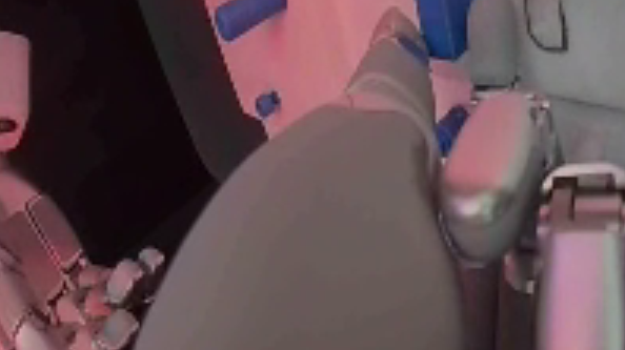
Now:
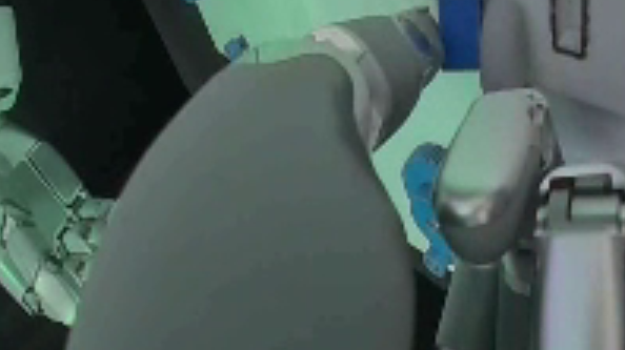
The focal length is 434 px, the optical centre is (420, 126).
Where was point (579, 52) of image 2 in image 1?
out of view
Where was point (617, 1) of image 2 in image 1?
out of view
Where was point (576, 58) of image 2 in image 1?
out of view
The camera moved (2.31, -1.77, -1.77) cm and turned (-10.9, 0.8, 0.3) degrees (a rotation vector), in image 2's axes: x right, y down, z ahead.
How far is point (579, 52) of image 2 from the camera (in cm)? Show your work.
In image 1: out of view, so can't triangulate
Depth by eye: about 12.8 cm
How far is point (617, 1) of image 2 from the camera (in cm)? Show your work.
In image 1: out of view, so can't triangulate
Depth by eye: about 11.0 cm
